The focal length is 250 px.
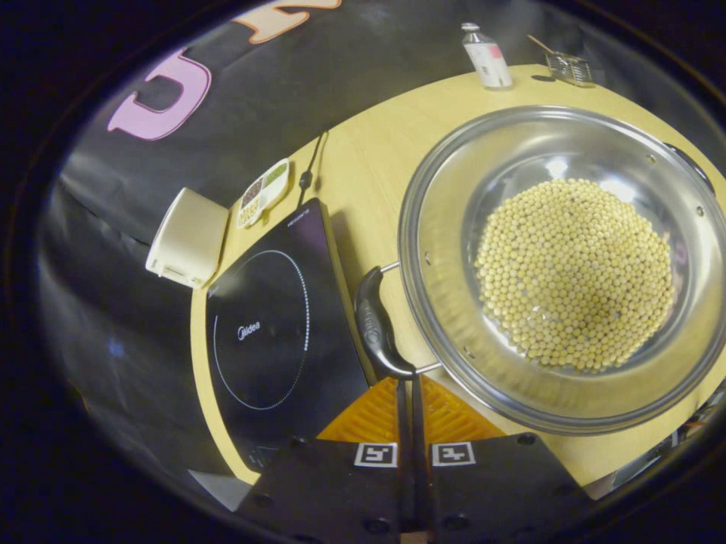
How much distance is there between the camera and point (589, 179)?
0.138 metres

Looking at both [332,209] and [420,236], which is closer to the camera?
[420,236]

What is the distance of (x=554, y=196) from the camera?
0.525ft

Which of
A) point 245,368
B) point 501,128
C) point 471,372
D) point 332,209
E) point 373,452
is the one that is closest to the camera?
point 373,452

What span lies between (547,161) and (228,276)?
0.415 m

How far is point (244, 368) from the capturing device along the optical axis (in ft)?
0.770

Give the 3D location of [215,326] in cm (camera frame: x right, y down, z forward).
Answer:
(-21.4, 8.4, 29.2)

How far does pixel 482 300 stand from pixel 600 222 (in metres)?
0.142

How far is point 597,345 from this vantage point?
4.29 inches

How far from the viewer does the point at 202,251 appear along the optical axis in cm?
43.5

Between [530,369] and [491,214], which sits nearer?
[530,369]

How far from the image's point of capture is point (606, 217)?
0.126 meters

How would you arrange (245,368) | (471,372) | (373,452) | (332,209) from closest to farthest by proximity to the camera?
(373,452), (471,372), (245,368), (332,209)

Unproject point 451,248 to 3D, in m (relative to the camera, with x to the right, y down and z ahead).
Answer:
(0.068, -0.021, 0.177)

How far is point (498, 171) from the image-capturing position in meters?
0.181

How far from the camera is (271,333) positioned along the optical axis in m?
0.228

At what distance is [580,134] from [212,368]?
534 millimetres

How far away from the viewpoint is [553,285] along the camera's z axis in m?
0.145

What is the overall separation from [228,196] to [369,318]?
0.535 meters

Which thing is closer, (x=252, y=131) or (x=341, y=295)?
(x=341, y=295)

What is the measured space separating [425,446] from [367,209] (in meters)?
0.272

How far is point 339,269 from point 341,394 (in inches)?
4.93

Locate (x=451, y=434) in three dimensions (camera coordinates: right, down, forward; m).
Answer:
(0.032, 0.074, 0.071)
